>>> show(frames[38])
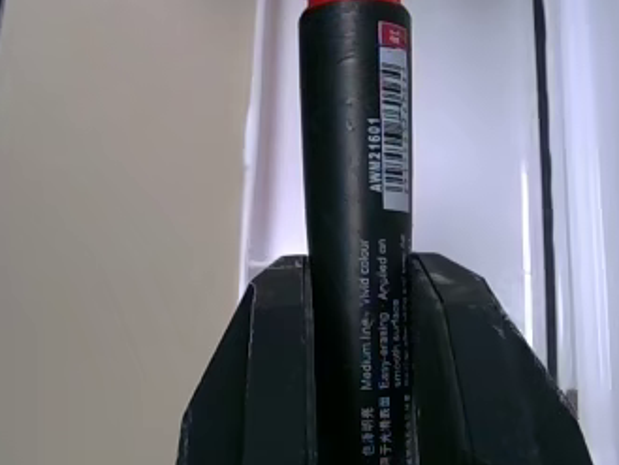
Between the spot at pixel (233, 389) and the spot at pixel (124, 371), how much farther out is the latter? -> 0.112 m
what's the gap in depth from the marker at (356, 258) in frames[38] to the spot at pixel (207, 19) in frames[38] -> 0.115 m
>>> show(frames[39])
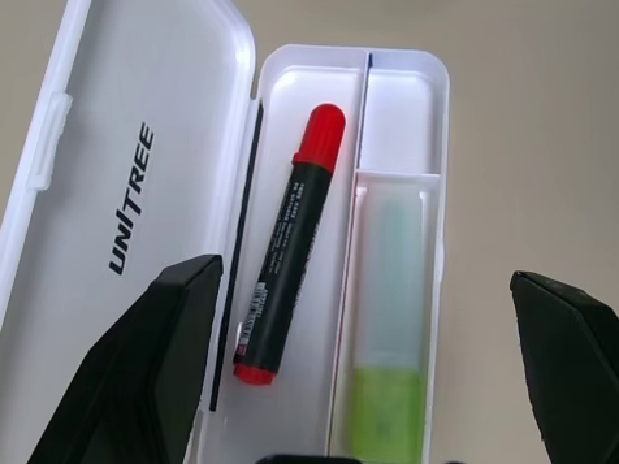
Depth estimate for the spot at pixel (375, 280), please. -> 0.211 m
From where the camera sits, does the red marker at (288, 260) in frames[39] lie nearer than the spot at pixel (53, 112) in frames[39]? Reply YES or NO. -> NO
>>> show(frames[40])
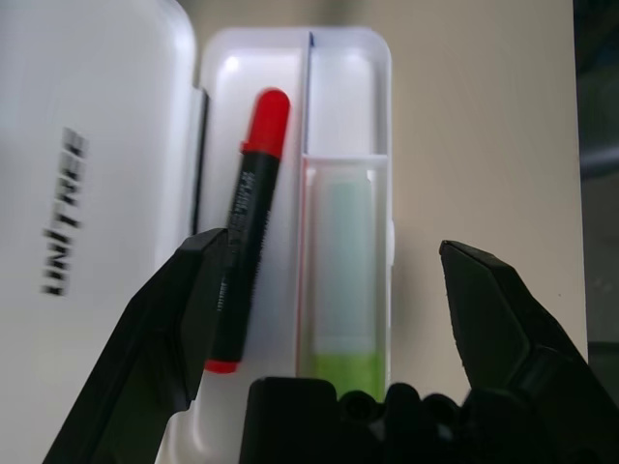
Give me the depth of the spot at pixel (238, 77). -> 0.181 m
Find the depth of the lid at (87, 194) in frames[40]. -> 0.129 m
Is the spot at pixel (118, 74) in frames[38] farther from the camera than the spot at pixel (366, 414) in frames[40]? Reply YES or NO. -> YES
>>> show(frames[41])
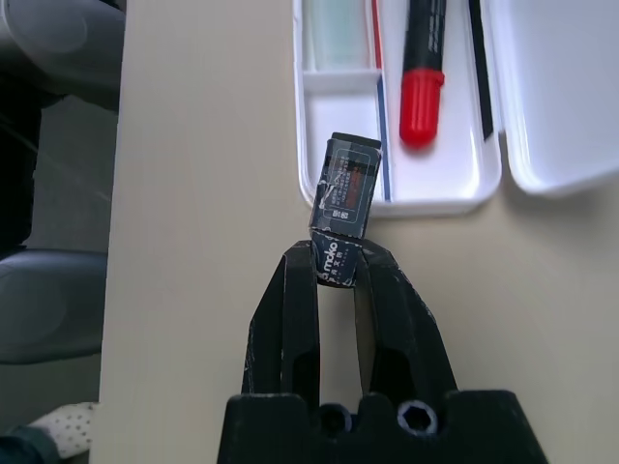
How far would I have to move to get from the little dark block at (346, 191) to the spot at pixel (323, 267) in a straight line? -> 0.022 m
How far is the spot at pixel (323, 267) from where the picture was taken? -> 0.107 m
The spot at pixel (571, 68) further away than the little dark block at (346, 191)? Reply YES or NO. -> YES
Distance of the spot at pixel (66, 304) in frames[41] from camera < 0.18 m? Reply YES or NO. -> NO
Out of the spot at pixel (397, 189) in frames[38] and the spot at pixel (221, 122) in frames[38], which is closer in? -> the spot at pixel (397, 189) in frames[38]
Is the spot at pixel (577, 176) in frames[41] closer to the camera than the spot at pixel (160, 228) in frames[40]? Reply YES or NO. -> YES
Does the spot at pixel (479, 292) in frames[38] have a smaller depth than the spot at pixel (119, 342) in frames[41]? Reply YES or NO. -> YES
